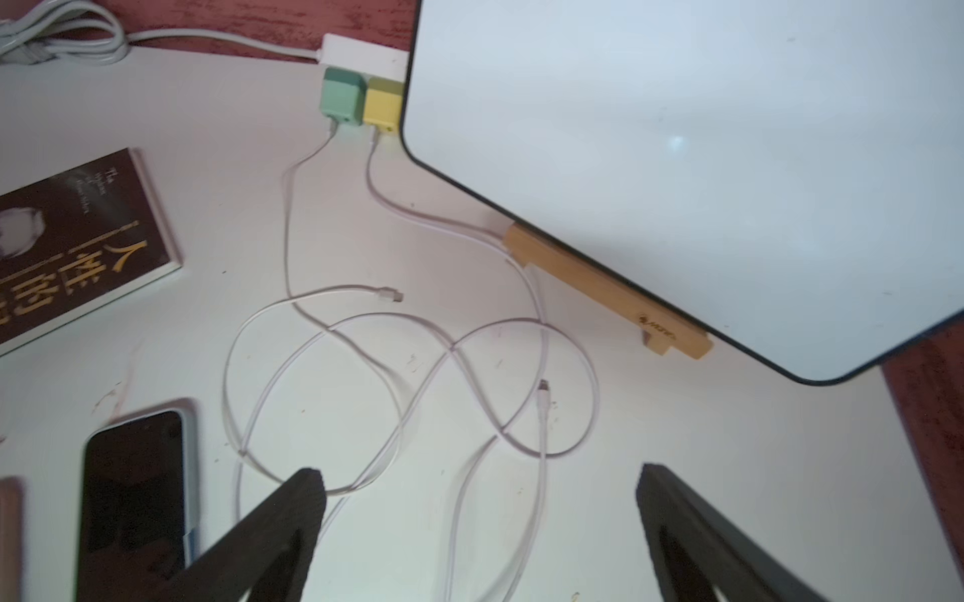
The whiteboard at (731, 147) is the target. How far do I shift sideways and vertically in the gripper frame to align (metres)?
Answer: 0.165 metres to the right, then 0.071 metres up.
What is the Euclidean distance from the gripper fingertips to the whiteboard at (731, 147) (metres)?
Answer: 0.252 metres.
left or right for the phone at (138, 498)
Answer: Left.
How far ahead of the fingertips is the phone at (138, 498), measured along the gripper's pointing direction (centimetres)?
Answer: 10.0 centimetres.
